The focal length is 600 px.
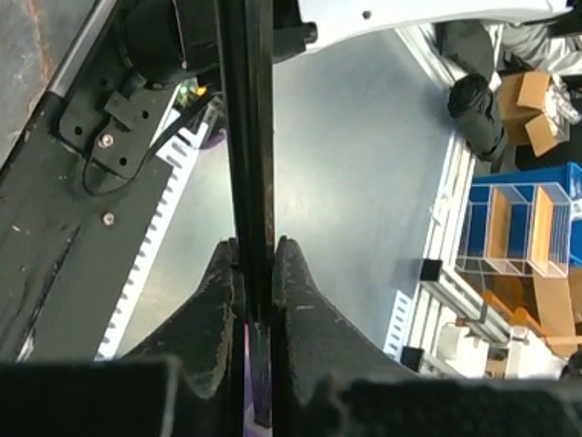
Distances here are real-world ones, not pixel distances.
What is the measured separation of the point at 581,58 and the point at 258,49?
1.475 m

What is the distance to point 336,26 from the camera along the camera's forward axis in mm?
346

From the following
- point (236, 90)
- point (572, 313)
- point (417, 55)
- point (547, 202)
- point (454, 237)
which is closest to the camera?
point (236, 90)

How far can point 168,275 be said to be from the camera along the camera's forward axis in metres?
0.463

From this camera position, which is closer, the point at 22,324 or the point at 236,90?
the point at 236,90

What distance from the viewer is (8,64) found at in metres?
0.363

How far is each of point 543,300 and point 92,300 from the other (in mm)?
2343

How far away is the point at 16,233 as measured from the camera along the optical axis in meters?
0.368

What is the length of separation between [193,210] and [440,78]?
47.1 cm

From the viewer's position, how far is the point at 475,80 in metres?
0.793

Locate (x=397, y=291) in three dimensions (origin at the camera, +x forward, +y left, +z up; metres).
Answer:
(0.719, -0.125, -0.084)

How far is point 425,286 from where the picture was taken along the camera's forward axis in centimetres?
76.3

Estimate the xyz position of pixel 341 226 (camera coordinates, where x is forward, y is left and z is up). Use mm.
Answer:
(638, -53, -8)

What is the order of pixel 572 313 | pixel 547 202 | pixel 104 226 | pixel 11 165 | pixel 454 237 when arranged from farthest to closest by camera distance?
pixel 572 313 → pixel 547 202 → pixel 454 237 → pixel 104 226 → pixel 11 165

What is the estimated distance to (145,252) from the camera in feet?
1.457

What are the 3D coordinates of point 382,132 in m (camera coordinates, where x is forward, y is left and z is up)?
(0.701, -0.107, 0.102)

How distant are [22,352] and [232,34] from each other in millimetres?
344

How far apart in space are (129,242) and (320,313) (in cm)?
35.6

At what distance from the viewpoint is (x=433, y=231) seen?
0.788m

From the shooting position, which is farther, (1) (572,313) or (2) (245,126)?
(1) (572,313)

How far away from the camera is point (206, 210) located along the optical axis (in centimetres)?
49.3

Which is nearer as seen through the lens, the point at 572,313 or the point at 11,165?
the point at 11,165

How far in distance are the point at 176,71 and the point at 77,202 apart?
0.366 ft
